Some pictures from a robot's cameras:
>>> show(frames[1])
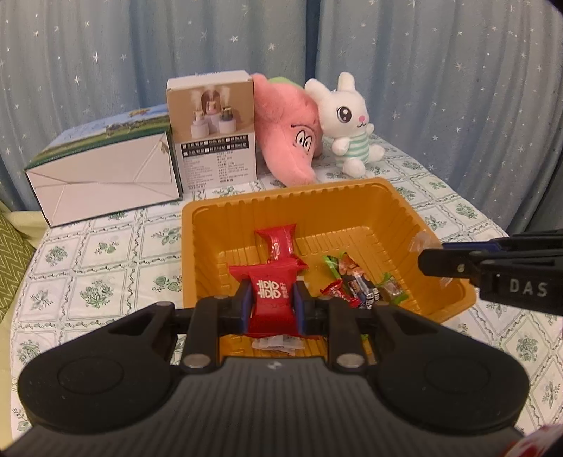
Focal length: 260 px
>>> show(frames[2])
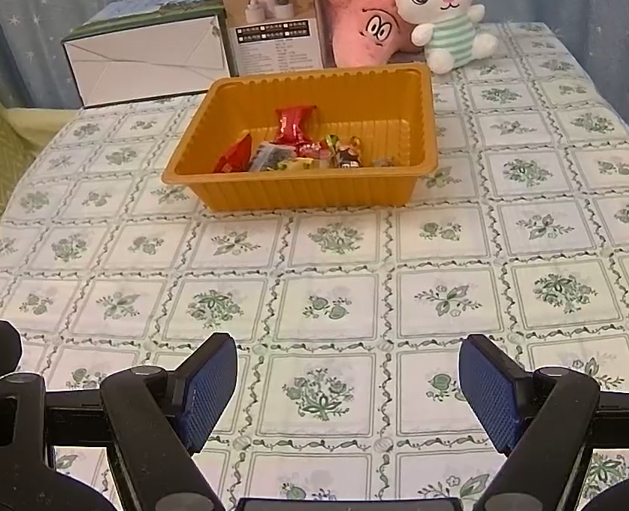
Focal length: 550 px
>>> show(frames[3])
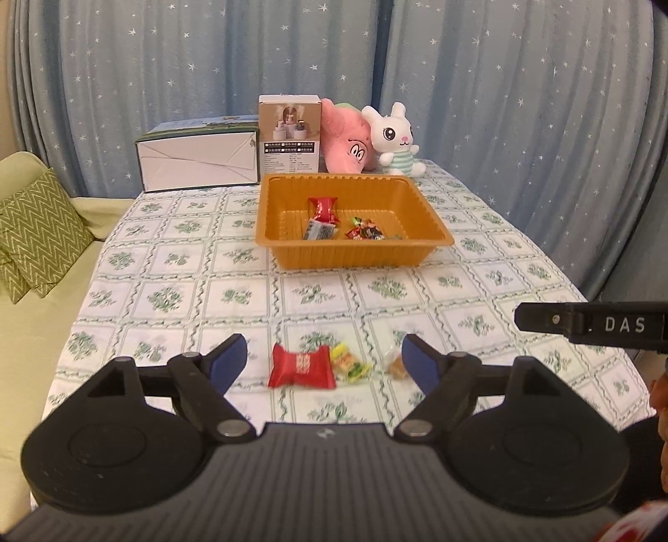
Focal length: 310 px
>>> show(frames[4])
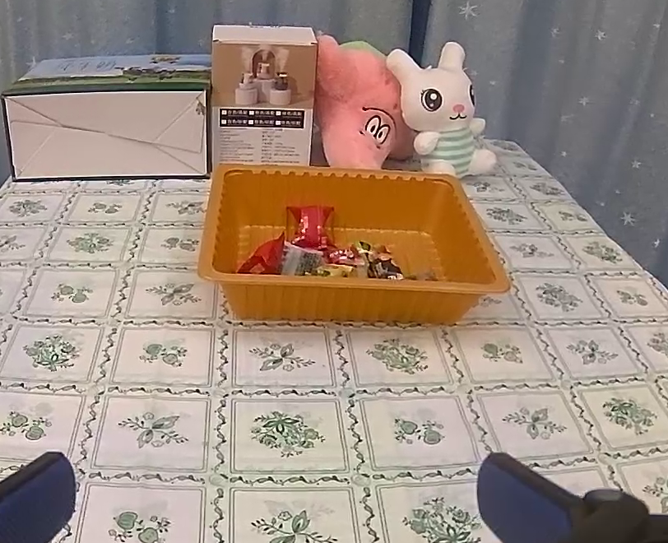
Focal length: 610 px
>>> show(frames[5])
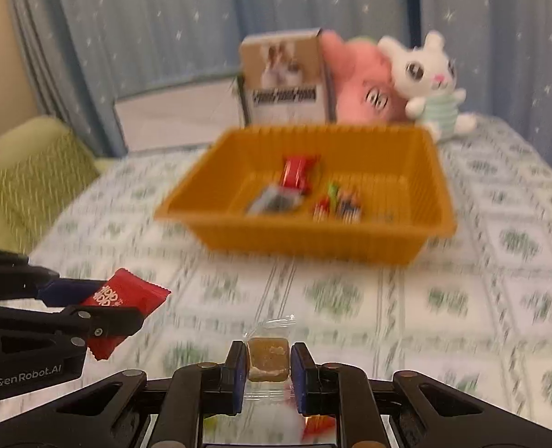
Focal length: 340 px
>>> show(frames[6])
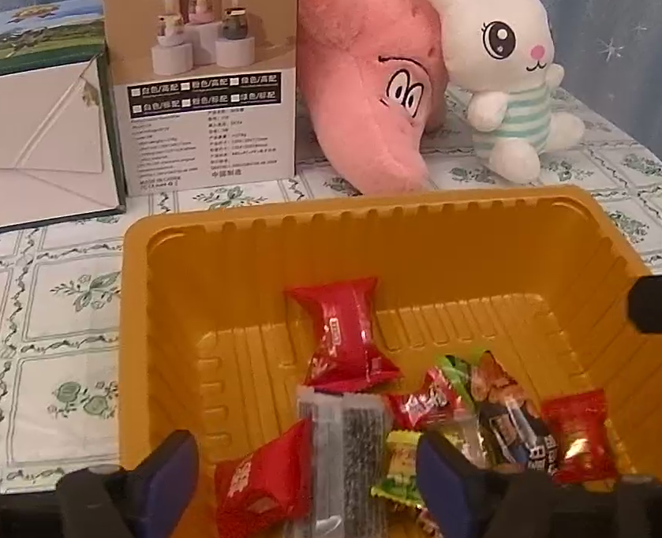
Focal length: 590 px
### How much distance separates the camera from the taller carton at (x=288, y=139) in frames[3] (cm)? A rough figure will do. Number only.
62

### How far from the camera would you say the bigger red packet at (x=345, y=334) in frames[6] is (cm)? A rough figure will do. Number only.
29

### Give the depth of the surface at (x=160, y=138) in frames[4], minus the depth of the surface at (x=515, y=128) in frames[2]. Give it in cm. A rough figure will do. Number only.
12

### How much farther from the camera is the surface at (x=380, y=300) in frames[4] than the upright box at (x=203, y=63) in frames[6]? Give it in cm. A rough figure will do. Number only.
15

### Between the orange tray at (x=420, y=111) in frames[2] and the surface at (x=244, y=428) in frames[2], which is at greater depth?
orange tray at (x=420, y=111) in frames[2]

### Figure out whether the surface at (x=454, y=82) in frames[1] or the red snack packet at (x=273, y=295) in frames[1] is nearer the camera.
red snack packet at (x=273, y=295) in frames[1]

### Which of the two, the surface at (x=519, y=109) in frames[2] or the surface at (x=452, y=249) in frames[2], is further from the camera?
surface at (x=519, y=109) in frames[2]

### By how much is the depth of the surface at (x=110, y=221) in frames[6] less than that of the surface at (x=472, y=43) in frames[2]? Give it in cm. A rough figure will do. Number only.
33

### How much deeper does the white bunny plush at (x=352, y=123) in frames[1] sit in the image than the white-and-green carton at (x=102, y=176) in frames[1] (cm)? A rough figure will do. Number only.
7

